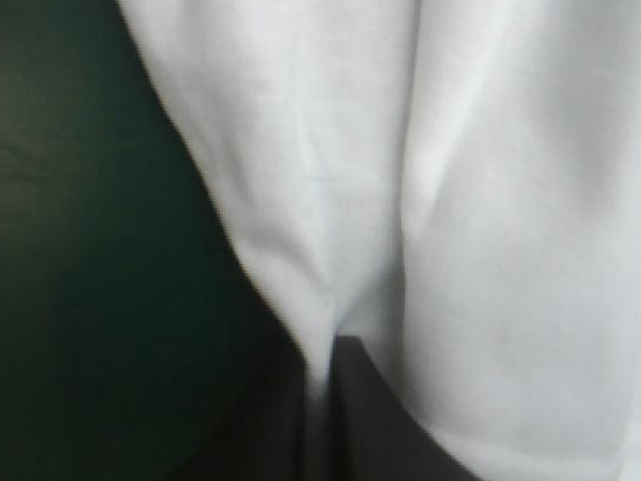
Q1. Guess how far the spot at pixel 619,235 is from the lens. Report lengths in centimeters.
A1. 11.3 centimeters.

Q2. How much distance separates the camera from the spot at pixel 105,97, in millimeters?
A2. 94 millimeters.

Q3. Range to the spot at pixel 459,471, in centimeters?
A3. 7.2 centimeters.

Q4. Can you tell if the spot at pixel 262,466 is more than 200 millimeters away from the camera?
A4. No.

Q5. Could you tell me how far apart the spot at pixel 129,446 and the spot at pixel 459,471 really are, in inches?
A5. 2.9 inches.

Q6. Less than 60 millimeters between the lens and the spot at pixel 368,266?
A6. No.

